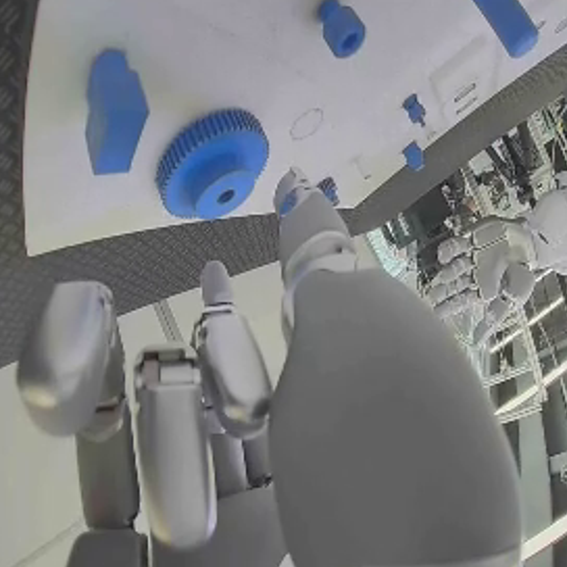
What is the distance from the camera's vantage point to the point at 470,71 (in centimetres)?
17.2

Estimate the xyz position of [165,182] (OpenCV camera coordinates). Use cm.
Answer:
(-5.3, -3.7, 12.0)

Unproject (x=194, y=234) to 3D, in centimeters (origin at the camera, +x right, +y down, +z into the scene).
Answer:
(-7.1, -3.2, 21.9)

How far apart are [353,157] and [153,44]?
0.205 m

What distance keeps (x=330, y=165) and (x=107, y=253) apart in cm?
18.4

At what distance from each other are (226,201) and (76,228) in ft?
0.260

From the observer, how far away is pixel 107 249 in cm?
15.8

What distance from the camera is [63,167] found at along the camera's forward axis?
0.293ft

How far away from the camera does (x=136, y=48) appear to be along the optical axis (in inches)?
2.80

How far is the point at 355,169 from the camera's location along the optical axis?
28.1 centimetres

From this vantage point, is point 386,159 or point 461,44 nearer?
point 461,44

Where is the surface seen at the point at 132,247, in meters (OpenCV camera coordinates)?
(-0.103, -0.021, 0.177)

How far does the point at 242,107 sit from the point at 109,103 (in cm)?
7.5

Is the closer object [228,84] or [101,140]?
[101,140]

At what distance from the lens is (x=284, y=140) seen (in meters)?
0.169

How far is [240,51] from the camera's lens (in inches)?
3.73

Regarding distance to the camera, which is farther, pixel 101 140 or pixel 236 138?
pixel 236 138

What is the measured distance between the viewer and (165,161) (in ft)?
0.393

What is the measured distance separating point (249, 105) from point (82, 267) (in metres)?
0.128

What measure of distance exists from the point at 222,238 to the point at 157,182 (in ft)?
0.423

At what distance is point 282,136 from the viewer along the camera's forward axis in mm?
163

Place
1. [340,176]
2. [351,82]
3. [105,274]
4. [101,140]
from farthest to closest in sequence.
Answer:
[340,176]
[105,274]
[351,82]
[101,140]

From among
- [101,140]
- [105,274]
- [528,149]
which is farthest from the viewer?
[528,149]
